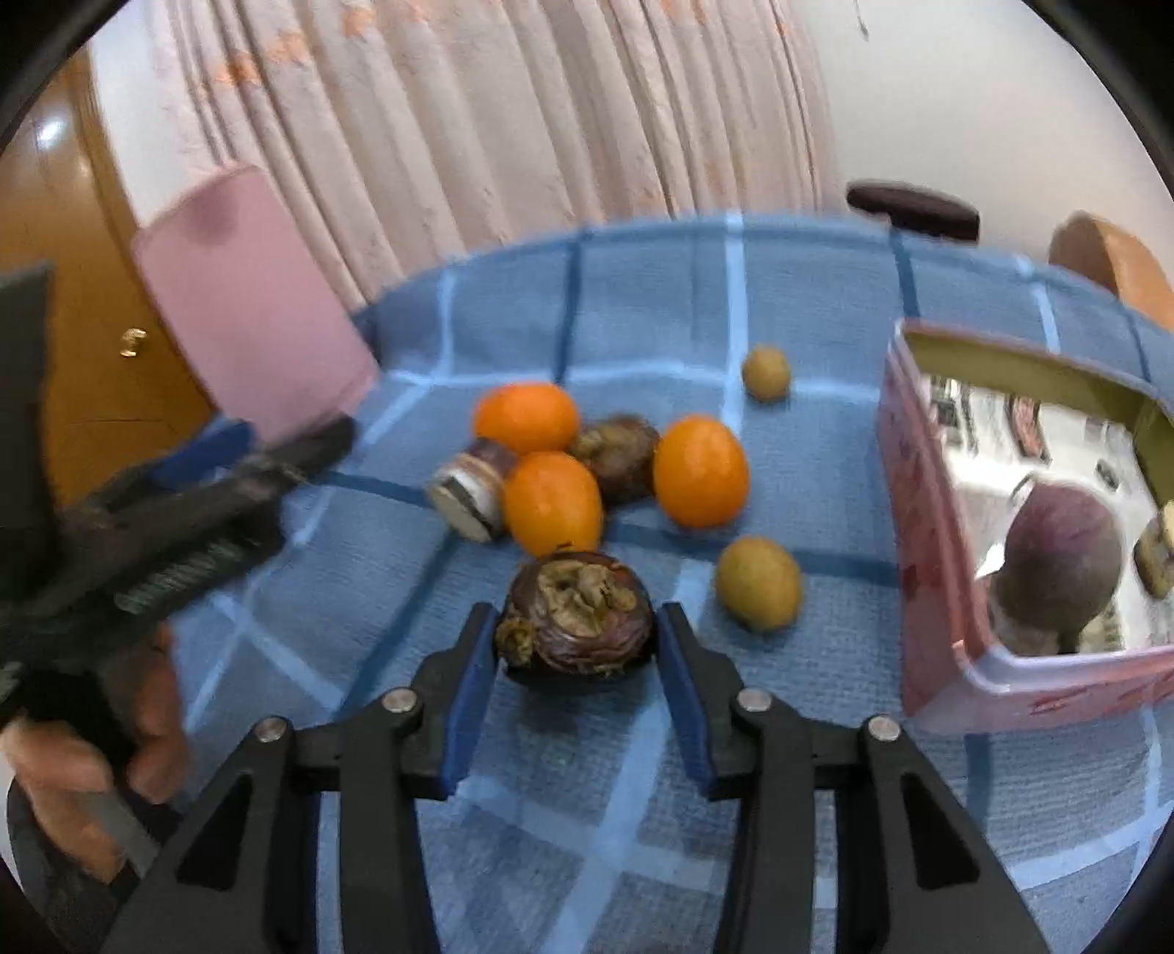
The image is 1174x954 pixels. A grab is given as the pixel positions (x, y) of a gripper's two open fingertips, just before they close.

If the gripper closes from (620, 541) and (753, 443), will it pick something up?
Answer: Yes

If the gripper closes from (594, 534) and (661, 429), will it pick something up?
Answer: No

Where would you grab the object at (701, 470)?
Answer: [[624, 481], [788, 503]]

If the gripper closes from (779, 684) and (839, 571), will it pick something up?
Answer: No

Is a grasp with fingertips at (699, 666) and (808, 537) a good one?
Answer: Yes

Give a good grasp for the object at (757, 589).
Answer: [[721, 652], [788, 547]]

